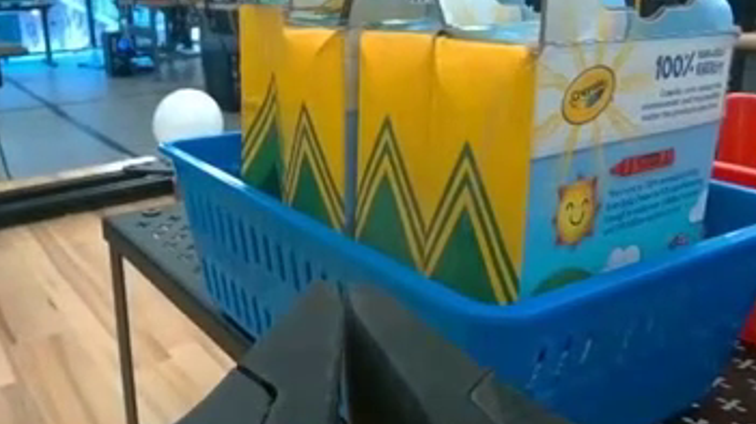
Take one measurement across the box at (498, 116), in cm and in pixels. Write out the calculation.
Physical size: about 8.2 cm
Endpoints: (358, 112), (717, 124)
Size in pixels = sqrt((717 - 358)^2 + (124 - 112)^2) = 359 px
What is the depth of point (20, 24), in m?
5.048
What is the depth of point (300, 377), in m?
0.072
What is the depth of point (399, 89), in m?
0.154
